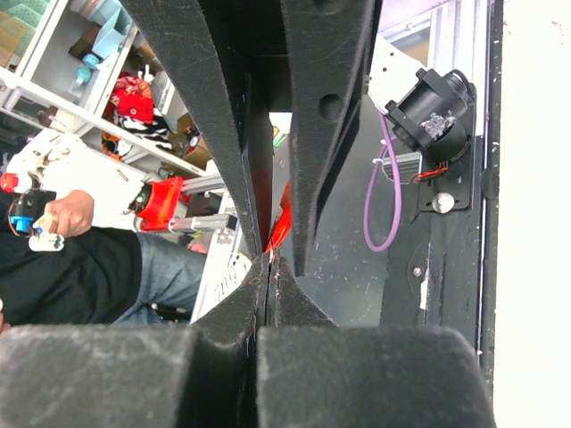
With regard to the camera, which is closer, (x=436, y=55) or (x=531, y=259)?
(x=531, y=259)

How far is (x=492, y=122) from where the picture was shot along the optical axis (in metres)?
0.48

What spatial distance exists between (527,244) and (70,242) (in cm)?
103.5

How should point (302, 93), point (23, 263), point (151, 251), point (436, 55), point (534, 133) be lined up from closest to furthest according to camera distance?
point (302, 93) → point (534, 133) → point (436, 55) → point (23, 263) → point (151, 251)

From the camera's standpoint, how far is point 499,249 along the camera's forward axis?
0.42 m

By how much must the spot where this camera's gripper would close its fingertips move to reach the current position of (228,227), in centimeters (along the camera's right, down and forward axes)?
(-12.7, 0.7, 64.0)

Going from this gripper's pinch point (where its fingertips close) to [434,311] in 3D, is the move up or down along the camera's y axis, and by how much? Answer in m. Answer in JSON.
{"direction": "down", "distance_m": 0.103}

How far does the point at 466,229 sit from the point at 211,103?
43.4cm

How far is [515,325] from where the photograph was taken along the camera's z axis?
1.255ft

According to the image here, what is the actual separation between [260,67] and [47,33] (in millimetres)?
1997

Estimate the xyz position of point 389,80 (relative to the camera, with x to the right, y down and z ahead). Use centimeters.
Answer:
(11.6, -15.5, 40.0)

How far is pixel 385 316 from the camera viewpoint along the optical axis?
0.49 metres

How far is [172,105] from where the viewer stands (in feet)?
6.82

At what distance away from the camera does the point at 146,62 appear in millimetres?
1985

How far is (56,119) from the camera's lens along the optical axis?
1838mm

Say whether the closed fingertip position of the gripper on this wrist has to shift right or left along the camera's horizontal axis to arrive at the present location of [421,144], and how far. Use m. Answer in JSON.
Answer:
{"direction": "right", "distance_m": 0.163}

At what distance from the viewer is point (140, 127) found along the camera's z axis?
1863 mm

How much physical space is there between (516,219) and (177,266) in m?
0.96

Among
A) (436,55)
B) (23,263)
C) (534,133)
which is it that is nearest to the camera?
(534,133)

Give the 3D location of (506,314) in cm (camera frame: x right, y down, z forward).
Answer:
(24.7, 11.1, 39.2)

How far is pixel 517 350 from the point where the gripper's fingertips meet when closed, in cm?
36.2

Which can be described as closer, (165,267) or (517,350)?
(517,350)

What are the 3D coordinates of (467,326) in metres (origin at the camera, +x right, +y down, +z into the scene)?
(0.215, 0.133, 0.415)

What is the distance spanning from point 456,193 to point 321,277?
24.5cm

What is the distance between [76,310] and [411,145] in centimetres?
95.4

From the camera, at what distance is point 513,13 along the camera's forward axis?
510 millimetres

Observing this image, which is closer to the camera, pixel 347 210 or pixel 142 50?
pixel 347 210
